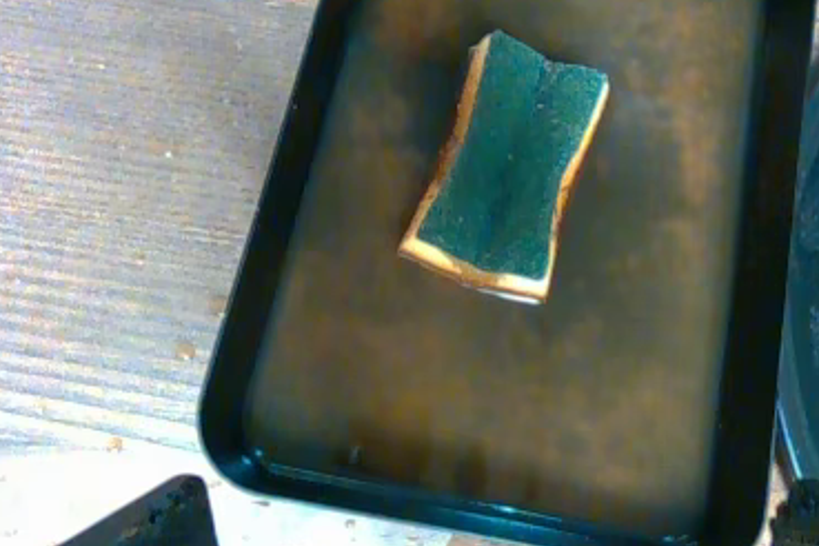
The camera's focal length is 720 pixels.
> Estimate how much forward motion is left before the fingertips come level with the dark rectangular tray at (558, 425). Give it in millimeters. Tell me briefly.
Approximately 147 mm.
> Left of the end effector or right of it, where's the dark rectangular tray? Tell me briefly.
Right!
